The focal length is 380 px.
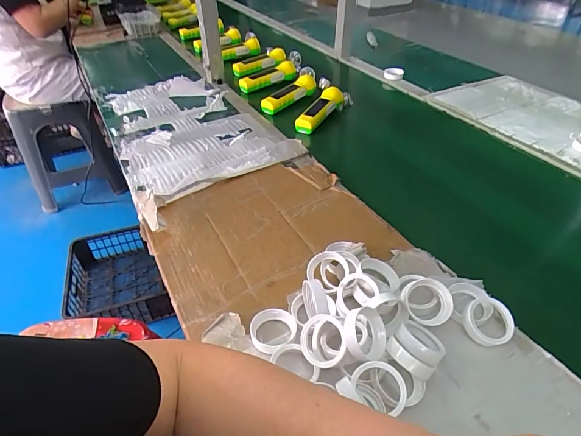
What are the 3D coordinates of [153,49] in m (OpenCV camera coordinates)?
(-0.324, -0.397, 0.885)

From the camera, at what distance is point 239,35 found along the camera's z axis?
2.714ft

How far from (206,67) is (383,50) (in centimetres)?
53.6

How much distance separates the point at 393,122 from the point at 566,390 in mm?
628

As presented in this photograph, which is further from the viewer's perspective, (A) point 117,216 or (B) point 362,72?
(A) point 117,216

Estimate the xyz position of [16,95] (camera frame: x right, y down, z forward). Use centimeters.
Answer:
(-72.3, -32.4, 99.2)

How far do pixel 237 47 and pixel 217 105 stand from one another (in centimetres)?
18.0

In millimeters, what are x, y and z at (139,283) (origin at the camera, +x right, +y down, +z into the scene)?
(-529, 230, 1319)

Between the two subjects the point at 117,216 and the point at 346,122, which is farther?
the point at 117,216

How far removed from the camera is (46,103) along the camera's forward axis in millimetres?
1040

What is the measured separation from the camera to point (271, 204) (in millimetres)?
602

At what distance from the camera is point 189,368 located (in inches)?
11.39

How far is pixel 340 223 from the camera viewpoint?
56.9 centimetres

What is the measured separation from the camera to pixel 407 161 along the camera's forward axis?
849mm

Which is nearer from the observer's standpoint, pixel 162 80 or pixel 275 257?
pixel 275 257

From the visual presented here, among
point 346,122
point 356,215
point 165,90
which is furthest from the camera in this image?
point 346,122

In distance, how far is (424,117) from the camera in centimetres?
82.3

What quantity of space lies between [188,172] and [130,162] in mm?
105

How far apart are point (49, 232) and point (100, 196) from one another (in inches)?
8.60

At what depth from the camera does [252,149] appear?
27.23 inches

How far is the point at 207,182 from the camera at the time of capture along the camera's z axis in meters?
0.624

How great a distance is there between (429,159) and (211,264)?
1.806ft

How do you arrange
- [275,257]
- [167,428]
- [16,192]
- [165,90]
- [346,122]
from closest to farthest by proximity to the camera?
[167,428]
[275,257]
[165,90]
[346,122]
[16,192]
